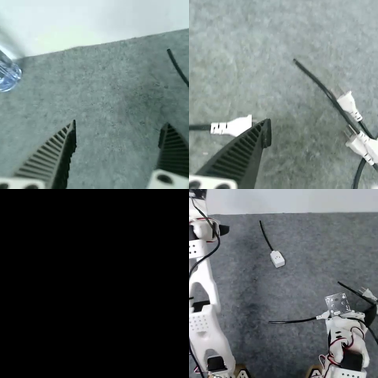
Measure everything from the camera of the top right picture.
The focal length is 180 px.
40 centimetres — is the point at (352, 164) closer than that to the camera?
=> Yes.
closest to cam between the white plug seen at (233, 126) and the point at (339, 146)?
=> The white plug seen at (233, 126).
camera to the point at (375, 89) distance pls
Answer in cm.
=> 26.5 centimetres.
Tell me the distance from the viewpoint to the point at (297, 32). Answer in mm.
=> 250 millimetres.
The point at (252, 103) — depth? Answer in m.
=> 0.194 metres.
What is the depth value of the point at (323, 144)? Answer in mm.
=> 205 millimetres.
